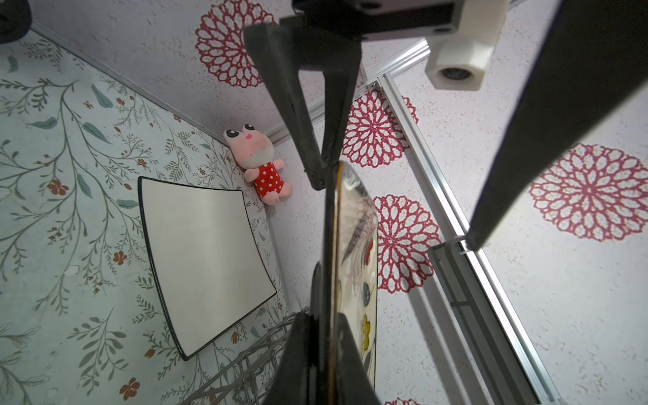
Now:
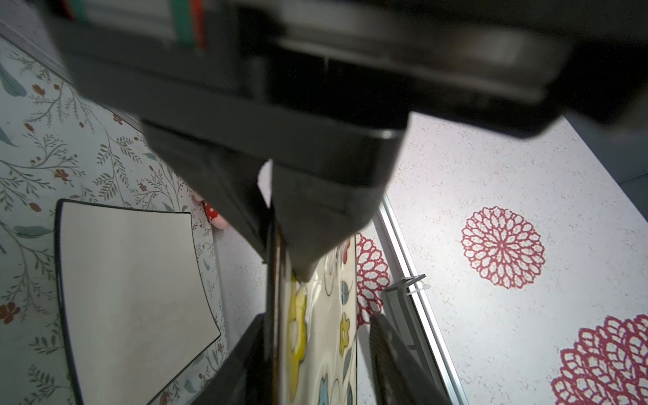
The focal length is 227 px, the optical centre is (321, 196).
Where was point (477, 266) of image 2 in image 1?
[553, 218]
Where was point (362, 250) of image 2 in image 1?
[408, 213]
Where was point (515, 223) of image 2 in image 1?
[610, 160]
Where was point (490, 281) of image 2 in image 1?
[573, 234]
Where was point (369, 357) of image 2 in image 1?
[423, 319]
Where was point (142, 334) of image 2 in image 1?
[209, 282]
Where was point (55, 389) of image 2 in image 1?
[155, 314]
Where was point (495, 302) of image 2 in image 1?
[581, 258]
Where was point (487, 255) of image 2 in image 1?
[567, 204]
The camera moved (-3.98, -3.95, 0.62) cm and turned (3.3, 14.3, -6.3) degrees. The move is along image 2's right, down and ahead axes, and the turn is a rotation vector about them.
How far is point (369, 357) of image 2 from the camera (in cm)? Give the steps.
Same point in image 1: (423, 319)
Lens distortion: small, but non-square pixels can throw off triangulation
Depth ≈ 48.5 cm
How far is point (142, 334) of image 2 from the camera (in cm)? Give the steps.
Same point in image 1: (209, 282)
Lens distortion: small, but non-square pixels can throw off triangulation
Depth ≈ 26.0 cm
